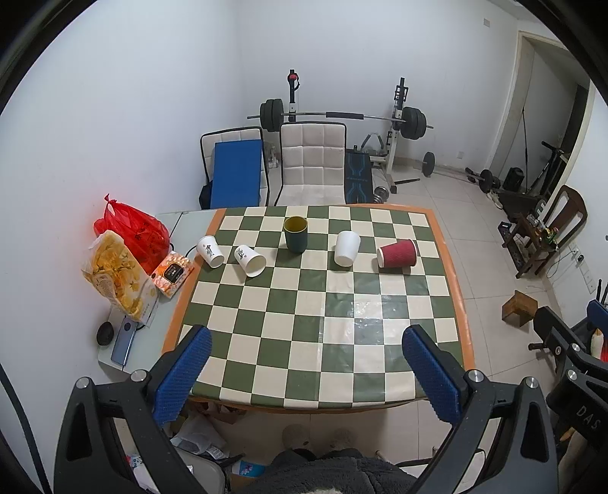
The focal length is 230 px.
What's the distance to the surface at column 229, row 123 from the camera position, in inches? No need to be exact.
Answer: 65
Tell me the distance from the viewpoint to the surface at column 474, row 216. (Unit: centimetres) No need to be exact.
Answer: 197
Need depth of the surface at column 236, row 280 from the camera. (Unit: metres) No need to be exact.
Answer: 0.69
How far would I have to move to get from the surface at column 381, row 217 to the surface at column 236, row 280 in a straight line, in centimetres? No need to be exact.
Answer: 57
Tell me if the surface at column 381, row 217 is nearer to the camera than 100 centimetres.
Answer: yes
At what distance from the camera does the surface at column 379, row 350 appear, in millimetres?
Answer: 547
